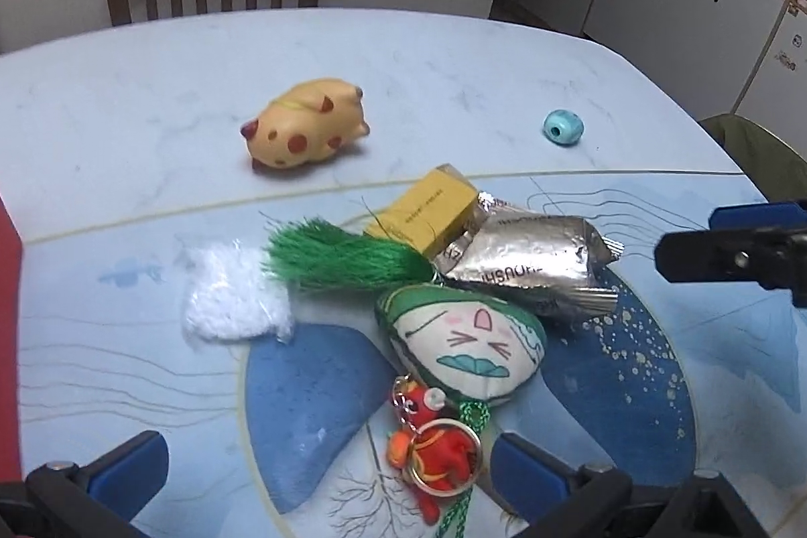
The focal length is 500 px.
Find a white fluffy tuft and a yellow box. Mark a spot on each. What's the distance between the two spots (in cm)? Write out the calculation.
White fluffy tuft: pixel (236, 299), depth ≈ 22.2 cm
Yellow box: pixel (424, 209), depth ≈ 24.3 cm
Offset across the image ≈ 10.0 cm
Depth offset = 24.3 - 22.2 = 2.1 cm
Total distance = √(offset across the image² + depth offset²) = √(10.0² + 2.1²) = 10.2 cm
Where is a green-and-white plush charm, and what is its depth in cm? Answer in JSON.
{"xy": [468, 343], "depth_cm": 18.7}
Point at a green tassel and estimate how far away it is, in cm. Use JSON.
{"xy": [344, 262], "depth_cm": 22.3}
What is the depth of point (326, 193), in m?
0.289
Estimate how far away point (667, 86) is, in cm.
168.1
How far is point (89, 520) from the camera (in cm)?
7.1
